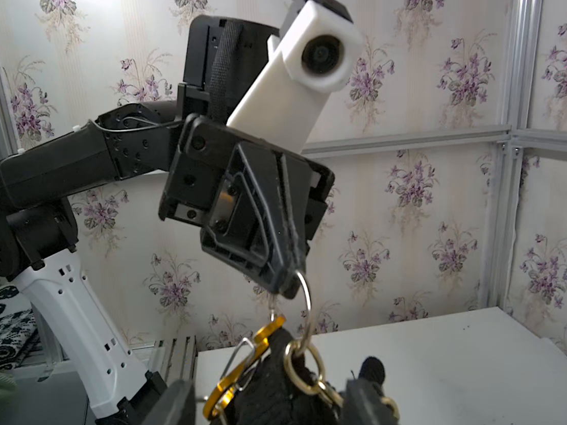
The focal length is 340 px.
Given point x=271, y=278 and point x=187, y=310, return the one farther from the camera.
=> point x=187, y=310
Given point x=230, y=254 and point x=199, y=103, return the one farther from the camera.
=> point x=199, y=103
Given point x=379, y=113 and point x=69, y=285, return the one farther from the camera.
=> point x=379, y=113
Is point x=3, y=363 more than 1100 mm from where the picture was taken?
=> no
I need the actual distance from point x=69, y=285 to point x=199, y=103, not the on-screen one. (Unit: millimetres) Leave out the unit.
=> 275
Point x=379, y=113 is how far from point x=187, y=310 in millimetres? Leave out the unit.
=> 578
